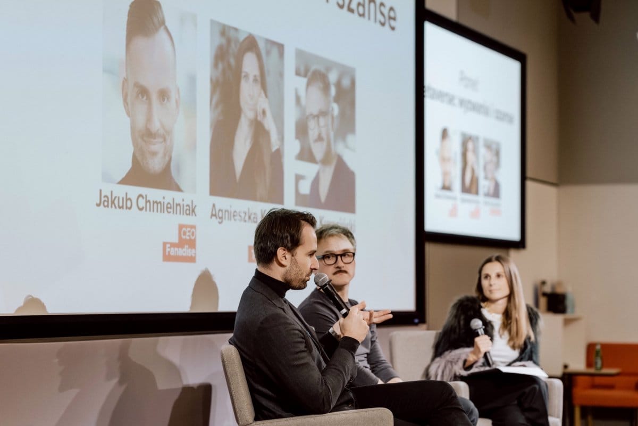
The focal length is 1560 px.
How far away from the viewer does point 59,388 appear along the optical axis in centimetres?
609

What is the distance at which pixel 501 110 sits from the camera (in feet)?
41.8

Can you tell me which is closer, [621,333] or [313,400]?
[313,400]

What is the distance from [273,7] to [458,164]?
3.76m

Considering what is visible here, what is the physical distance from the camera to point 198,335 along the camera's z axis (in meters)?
7.35

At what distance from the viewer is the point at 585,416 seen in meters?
13.4

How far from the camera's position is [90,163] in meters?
6.32

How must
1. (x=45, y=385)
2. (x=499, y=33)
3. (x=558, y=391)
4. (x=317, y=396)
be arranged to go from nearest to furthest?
(x=317, y=396), (x=45, y=385), (x=558, y=391), (x=499, y=33)

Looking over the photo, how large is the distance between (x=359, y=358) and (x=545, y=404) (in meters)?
1.45

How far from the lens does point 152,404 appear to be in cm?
682

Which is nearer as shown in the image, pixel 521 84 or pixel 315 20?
pixel 315 20

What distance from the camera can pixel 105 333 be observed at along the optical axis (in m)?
6.50

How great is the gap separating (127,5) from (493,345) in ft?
10.5

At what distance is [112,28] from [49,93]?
0.60 m

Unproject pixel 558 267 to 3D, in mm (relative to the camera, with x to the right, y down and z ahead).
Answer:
(2200, 500, 14359)

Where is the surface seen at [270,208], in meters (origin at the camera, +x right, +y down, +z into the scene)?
(-0.25, -0.02, 7.94)

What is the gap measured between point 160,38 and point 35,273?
148 cm

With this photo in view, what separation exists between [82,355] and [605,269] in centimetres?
841

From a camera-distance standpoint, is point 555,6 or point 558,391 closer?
point 558,391

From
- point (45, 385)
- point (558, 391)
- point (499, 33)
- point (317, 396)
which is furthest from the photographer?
point (499, 33)

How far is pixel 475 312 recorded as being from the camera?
8.70m

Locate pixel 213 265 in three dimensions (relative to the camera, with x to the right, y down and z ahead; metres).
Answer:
(-0.50, 0.25, 7.41)

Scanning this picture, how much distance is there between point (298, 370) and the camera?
4949 mm
